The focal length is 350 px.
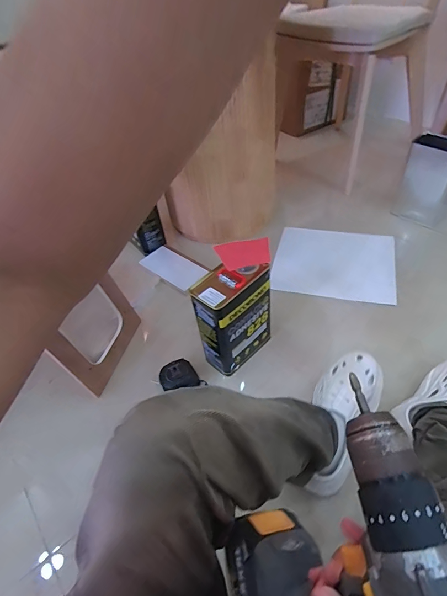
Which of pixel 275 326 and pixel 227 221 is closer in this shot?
pixel 275 326

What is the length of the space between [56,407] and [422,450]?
83.0 centimetres

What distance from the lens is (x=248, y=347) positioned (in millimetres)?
806

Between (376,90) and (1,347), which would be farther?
(376,90)

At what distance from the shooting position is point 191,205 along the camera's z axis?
1105 millimetres

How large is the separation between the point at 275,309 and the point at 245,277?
0.788ft

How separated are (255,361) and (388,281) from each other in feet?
1.551

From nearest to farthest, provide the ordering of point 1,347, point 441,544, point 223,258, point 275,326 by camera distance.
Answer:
point 1,347, point 441,544, point 223,258, point 275,326

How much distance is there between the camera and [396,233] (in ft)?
5.323

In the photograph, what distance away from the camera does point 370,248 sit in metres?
1.061

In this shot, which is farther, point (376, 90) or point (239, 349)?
point (376, 90)

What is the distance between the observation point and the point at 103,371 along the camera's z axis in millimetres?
845

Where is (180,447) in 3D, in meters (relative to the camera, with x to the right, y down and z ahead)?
(-0.035, 0.121, 0.276)

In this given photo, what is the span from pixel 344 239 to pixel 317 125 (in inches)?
35.83

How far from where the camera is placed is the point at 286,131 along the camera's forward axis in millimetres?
1556

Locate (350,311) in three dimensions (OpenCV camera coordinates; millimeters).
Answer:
(348, 38, 936)

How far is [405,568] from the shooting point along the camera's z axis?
0.603ft

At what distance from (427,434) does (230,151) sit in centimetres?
81.4

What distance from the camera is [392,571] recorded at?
190 millimetres

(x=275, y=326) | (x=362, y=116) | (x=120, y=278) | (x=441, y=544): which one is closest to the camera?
(x=441, y=544)

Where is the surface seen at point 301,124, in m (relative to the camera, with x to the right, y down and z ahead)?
(0.371, -0.818, 1.664)

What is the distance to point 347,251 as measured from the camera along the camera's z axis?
107.3 centimetres

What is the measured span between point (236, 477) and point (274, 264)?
0.799 meters
